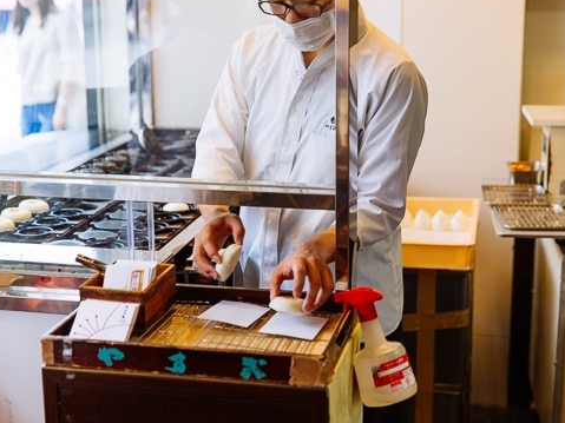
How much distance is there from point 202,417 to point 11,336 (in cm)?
77

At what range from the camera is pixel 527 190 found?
3.25m

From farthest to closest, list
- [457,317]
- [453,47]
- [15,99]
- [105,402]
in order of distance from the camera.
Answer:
[453,47], [457,317], [15,99], [105,402]

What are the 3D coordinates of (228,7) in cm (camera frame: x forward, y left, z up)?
(193, 11, 42)

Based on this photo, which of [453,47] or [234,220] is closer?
[234,220]

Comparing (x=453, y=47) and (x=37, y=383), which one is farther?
(x=453, y=47)

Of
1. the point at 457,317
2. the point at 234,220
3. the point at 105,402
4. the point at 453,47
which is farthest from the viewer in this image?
the point at 453,47

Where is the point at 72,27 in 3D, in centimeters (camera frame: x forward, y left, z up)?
(232, 52, 45)

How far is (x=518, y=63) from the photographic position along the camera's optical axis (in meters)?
3.50

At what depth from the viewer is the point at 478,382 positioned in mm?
3737

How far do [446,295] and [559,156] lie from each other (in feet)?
2.14

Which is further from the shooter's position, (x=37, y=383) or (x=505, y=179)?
(x=505, y=179)

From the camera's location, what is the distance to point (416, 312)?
2.99 meters

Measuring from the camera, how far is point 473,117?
140 inches

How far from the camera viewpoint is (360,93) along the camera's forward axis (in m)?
1.86

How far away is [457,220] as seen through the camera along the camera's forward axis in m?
3.17

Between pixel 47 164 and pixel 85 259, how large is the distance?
0.42 m

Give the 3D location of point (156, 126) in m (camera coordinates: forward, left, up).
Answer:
(2.44, 0.33, 0.22)

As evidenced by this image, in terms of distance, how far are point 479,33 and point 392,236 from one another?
168cm

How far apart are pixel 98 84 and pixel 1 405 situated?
81 cm

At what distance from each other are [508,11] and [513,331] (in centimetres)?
123

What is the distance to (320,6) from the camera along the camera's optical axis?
175cm

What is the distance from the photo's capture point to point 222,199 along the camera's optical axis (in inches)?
69.5
